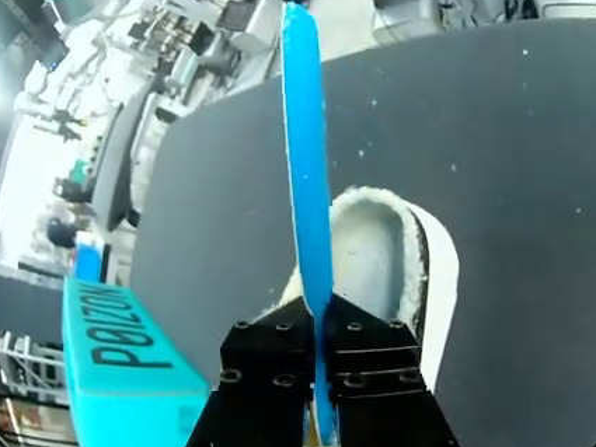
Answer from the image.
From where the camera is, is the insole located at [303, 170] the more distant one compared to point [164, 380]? no
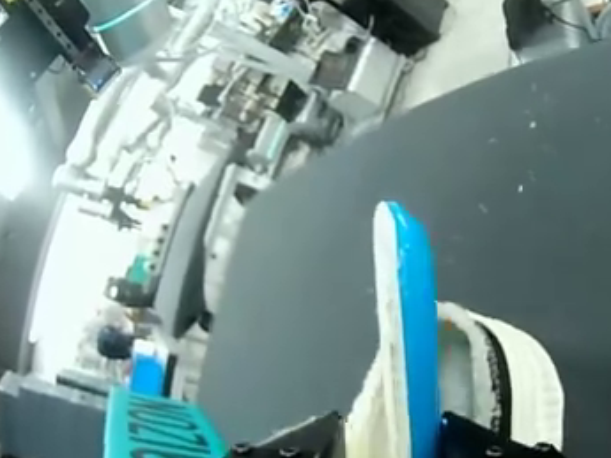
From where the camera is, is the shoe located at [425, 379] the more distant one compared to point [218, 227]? no
